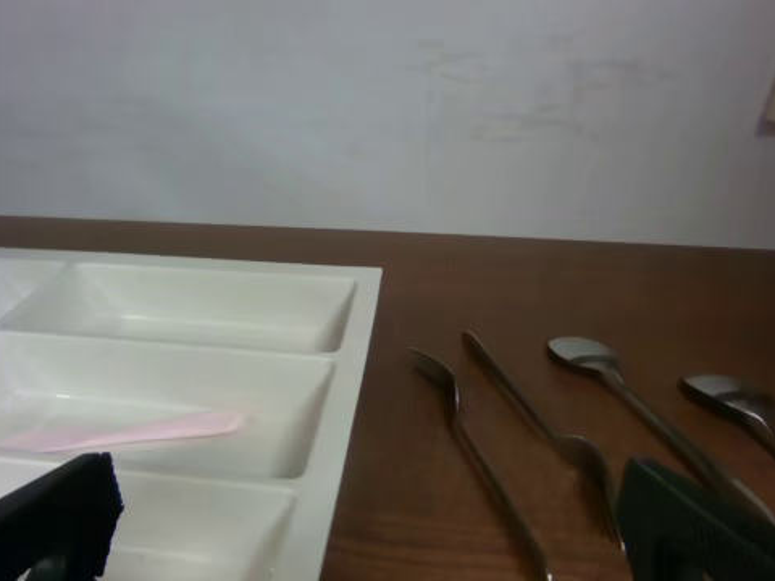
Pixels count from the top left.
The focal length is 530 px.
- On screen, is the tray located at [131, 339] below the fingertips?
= nope
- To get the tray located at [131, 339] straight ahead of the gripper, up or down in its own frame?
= down
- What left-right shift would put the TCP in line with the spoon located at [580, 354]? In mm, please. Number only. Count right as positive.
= 167
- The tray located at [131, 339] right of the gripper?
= nope
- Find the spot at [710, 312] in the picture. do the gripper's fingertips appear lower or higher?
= lower
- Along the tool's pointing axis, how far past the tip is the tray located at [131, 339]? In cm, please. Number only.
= 22.9
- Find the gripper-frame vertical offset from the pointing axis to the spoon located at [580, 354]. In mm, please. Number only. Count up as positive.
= -143
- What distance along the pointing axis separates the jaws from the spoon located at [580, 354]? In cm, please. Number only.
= 27.7
